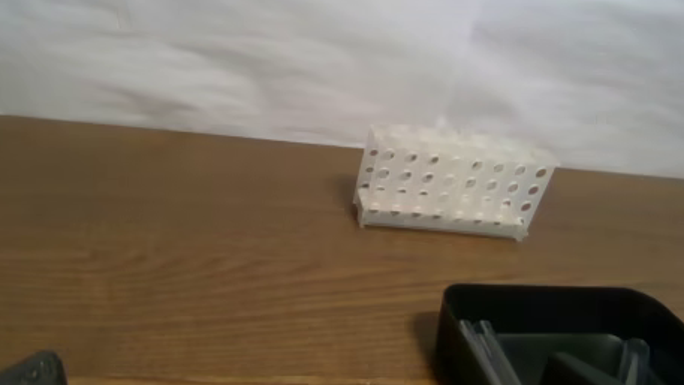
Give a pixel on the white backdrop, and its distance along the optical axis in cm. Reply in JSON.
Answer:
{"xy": [129, 23], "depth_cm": 54.6}

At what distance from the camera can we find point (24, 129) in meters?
0.542

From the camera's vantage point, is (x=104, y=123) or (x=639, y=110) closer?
(x=104, y=123)

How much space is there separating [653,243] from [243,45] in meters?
0.533

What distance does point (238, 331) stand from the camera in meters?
0.339

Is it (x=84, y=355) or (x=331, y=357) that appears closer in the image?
(x=84, y=355)

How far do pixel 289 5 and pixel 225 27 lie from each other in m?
0.080

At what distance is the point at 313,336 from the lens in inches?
13.79

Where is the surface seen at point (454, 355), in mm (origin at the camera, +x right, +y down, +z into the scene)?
(74, 109, 330)

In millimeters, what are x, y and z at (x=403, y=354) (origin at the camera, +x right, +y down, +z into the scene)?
(43, 117, 354)

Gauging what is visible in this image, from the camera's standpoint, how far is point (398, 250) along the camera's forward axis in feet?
1.554

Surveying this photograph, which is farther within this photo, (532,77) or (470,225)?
(532,77)

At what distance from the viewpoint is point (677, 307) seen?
0.479 metres

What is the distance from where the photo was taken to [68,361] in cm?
28.5

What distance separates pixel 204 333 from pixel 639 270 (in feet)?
1.473

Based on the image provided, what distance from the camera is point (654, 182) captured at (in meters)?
0.772

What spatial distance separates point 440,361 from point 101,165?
1.294 feet

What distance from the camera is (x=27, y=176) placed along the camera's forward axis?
1.503 feet
